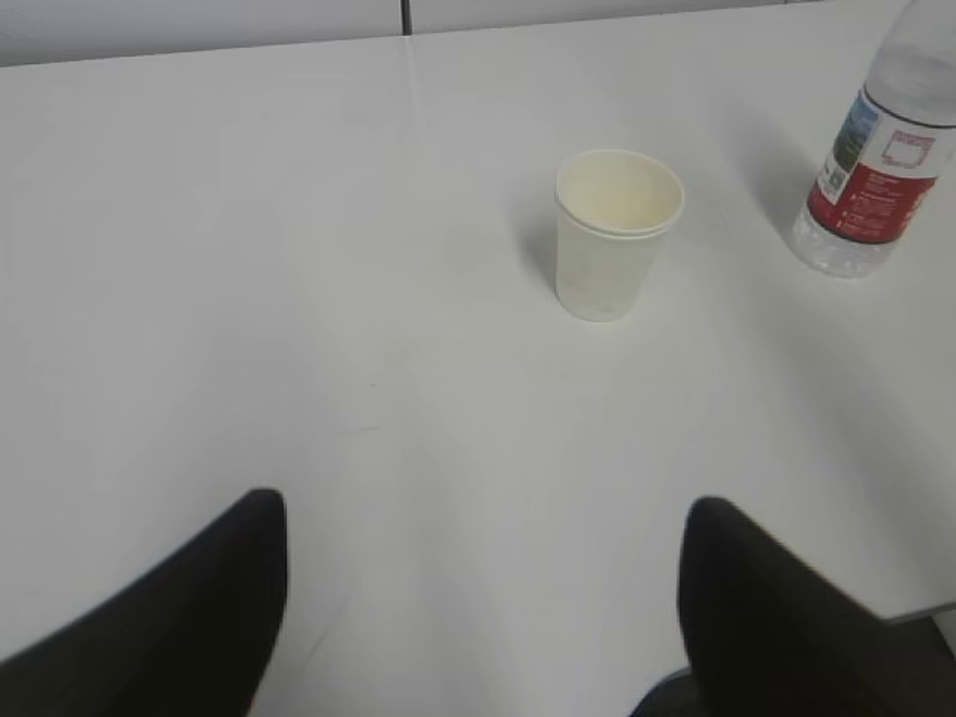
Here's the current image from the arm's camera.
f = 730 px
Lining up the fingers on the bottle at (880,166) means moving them two hundred twenty-four millimetres to the right and ten millimetres up.
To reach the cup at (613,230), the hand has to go right.
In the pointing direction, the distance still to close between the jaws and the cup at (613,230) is two hundred seventy-seven millimetres.
